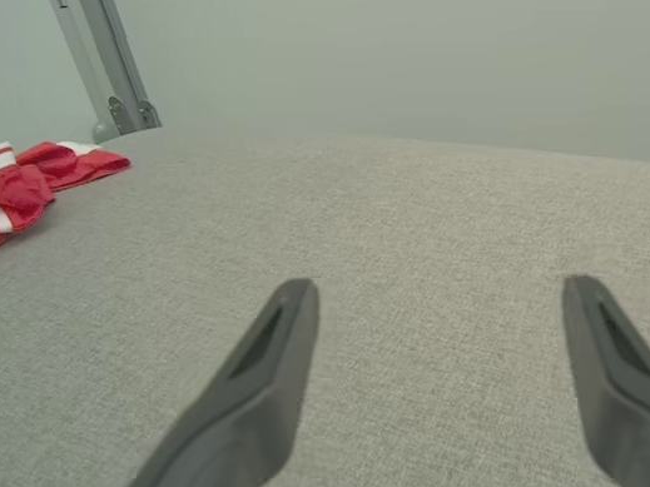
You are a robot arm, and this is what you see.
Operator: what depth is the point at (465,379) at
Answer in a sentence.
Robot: The point at (465,379) is at a depth of 265 mm.
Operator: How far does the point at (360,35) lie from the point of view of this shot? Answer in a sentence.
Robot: Seen from the camera, the point at (360,35) lies at a depth of 894 mm.
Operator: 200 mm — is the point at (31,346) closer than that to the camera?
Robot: nope
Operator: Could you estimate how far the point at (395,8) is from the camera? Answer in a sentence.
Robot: In camera coordinates, the point at (395,8) has a depth of 840 mm.
